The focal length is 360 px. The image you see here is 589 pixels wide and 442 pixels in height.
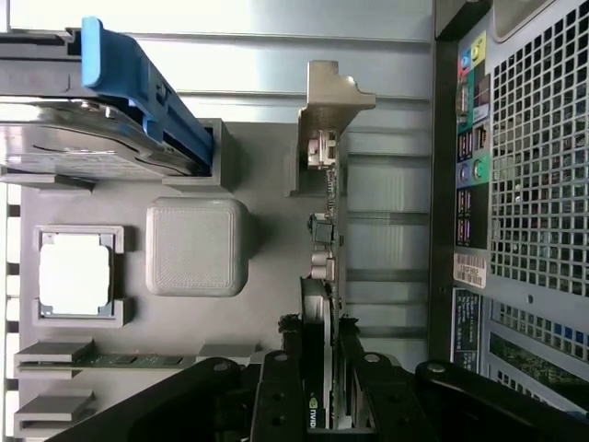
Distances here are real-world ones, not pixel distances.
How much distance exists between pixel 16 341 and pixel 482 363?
12.31 inches

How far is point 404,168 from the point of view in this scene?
0.814 ft

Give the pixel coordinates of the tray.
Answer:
[198, 313]

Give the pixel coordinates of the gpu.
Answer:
(322, 276)

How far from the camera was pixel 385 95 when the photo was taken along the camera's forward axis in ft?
0.810

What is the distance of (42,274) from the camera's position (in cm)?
22.5

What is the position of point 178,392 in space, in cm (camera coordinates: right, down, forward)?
(-2.8, 4.1, 8.8)

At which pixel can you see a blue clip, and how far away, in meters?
(138,83), 0.097 meters

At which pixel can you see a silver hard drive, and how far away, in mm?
[74,138], 118 mm

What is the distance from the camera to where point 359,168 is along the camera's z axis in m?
0.249

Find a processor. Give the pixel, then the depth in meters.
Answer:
(75, 273), 0.225 meters

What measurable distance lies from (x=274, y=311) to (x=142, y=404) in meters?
0.162

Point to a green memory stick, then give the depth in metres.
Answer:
[110, 361], 0.226 metres

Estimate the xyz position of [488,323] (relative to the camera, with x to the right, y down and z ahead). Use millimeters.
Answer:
(122, 62, 226)

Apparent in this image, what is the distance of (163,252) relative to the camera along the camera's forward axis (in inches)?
4.02

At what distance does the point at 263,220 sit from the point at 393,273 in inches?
3.77

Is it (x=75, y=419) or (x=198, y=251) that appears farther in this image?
(x=75, y=419)

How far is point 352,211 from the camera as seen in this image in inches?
9.82

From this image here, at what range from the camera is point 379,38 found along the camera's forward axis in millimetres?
247

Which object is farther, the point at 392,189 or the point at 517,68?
the point at 392,189

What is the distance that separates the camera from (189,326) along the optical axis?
0.790 feet

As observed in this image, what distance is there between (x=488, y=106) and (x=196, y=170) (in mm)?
164

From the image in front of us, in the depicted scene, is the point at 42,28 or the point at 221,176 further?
the point at 42,28
